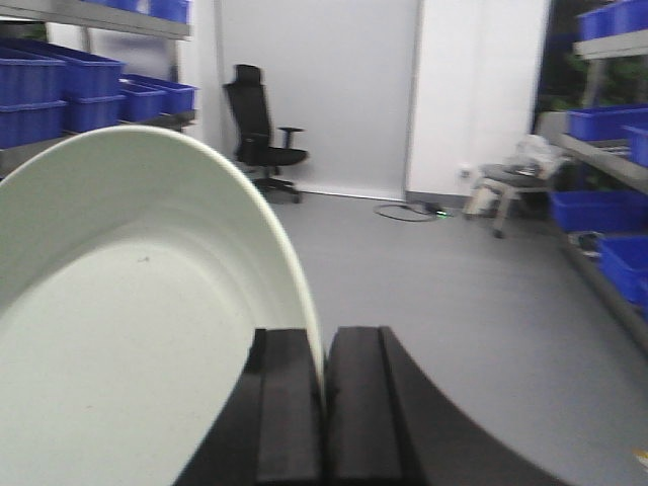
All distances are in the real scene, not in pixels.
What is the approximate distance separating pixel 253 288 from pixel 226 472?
0.089m

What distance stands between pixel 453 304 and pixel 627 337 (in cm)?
74.8

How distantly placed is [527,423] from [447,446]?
1.735 meters

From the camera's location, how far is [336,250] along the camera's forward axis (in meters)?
3.095

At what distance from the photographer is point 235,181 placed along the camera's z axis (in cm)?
14.8

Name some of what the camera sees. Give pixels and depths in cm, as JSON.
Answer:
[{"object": "plate", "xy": [132, 334], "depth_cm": 17.6}]

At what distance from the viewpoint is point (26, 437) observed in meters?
0.178

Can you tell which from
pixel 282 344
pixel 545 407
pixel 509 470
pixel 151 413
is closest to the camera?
pixel 509 470

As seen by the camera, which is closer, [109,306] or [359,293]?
[109,306]

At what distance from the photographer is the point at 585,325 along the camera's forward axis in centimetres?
231.2

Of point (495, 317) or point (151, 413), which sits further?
point (495, 317)

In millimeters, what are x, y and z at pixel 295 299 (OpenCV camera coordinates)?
(-8, 20, 139)

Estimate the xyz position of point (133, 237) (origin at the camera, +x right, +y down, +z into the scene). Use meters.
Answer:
(-0.069, 0.004, 0.183)

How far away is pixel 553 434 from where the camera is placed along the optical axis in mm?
1545

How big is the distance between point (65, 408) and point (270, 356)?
117mm

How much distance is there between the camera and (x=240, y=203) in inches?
5.95

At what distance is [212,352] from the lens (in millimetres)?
165

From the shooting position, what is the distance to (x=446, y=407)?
8.2 cm
